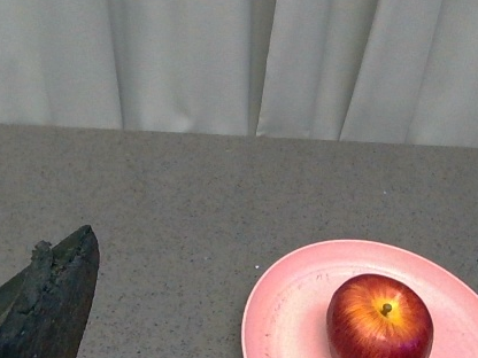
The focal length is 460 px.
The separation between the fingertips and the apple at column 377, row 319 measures 0.27 meters.
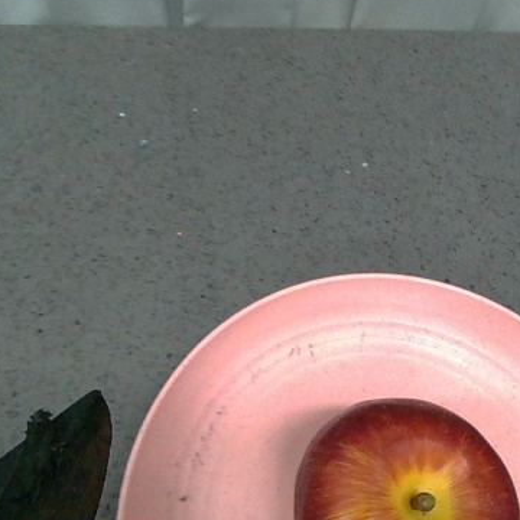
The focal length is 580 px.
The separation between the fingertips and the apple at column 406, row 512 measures 0.10 meters.
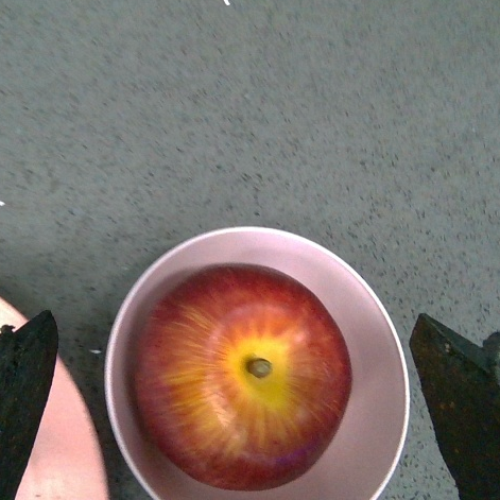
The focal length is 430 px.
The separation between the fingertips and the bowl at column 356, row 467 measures 0.11 meters.
